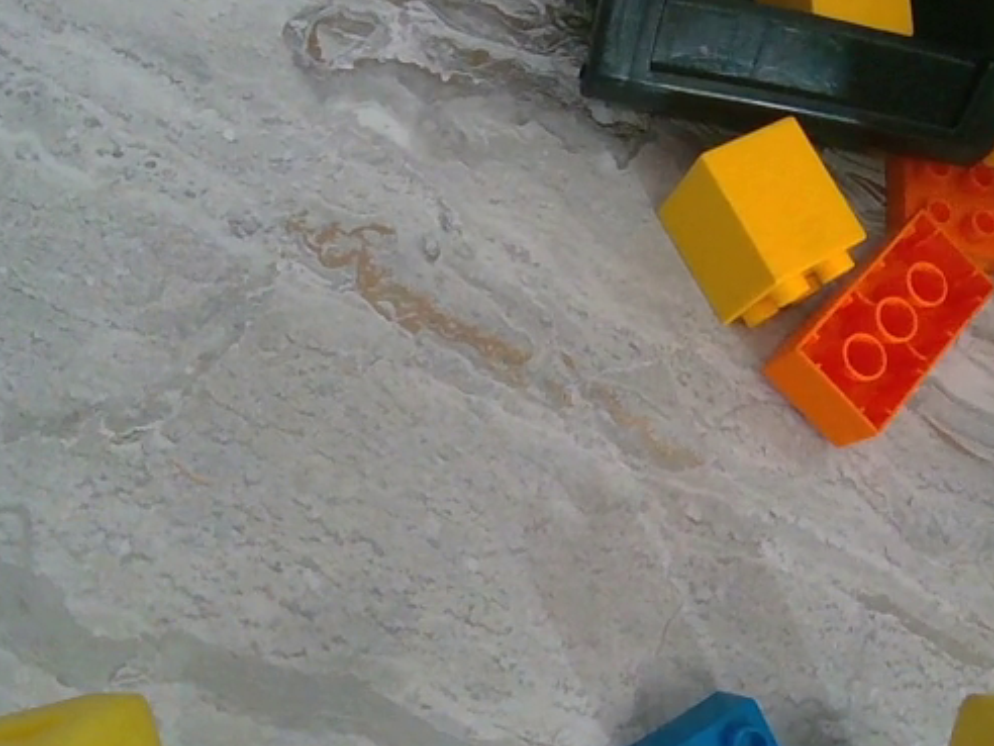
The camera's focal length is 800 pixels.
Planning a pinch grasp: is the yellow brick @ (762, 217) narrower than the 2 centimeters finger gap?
nope
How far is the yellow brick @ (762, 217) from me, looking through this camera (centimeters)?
About 20.0 centimeters.
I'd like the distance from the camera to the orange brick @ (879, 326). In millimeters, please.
It's about 213 millimeters away.
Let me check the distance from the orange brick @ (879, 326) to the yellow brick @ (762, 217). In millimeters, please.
Roughly 45 millimeters.
